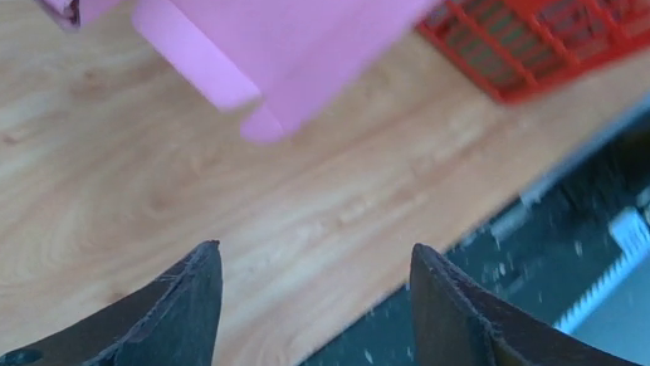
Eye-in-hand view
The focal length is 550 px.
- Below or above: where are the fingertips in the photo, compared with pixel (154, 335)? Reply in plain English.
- The fingertips appear above pixel (154, 335) in the photo.
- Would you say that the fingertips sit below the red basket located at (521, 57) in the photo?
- Yes.
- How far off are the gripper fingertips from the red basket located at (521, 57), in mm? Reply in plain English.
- The gap from the gripper tips to the red basket located at (521, 57) is around 408 millimeters.
